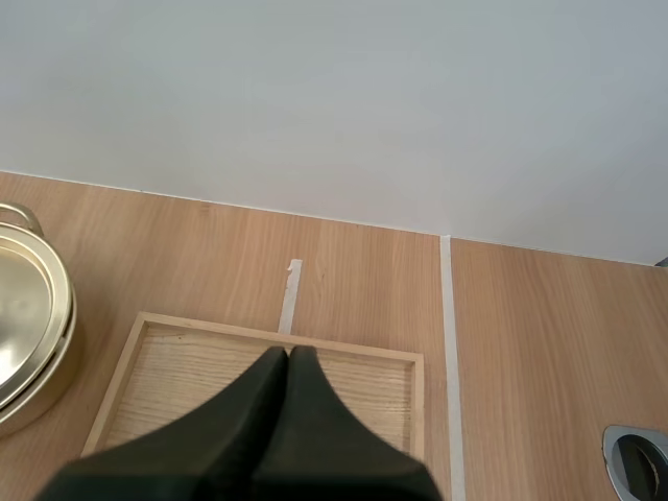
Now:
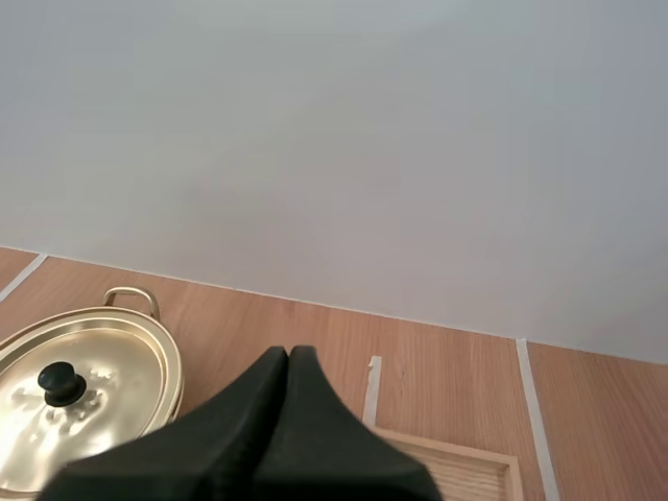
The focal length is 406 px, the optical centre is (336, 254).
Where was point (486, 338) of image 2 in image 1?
[411, 236]
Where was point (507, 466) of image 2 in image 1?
[414, 362]
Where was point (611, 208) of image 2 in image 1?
[539, 101]
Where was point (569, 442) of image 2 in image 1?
[476, 334]
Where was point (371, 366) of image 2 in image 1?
[290, 270]
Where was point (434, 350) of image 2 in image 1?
[356, 250]
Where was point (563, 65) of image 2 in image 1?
out of view
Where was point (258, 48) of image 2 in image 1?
out of view
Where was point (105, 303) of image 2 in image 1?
out of view
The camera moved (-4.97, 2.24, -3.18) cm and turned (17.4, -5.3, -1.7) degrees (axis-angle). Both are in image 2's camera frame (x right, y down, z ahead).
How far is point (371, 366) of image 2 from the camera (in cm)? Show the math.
Match in image 1: (290, 270)
Lens distortion: small
With the camera's turn undone = (290, 270) rotated by (-17.4, 5.3, 1.7) degrees = (324, 398)
Disparity in x = 324 - 371 = -47 px
Pixels from centre = 324 - 336 = -12 px
Depth = (focal length · move right - pixels from centre · move ahead) / disparity = (406 · (-4.97) - (-12) · (-3.18)) / (-47) = (-2017.82 - 38.16) / (-47) = -2055.98 / (-47) = 43.7 cm
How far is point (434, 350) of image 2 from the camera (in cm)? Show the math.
Match in image 1: (356, 250)
Lens distortion: small
With the camera's turn undone = (356, 250) rotated by (-17.4, 5.3, 1.7) degrees = (394, 379)
Disparity in x = 394 - 434 = -40 px
Pixels from centre = 394 - 336 = 58 px
Depth = (focal length · move right - pixels from centre · move ahead) / disparity = (406 · (-4.97) - 58 · (-3.18)) / (-40) = (-2017.82 - (-184.44)) / (-40) = -1833.38 / (-40) = 45.8 cm
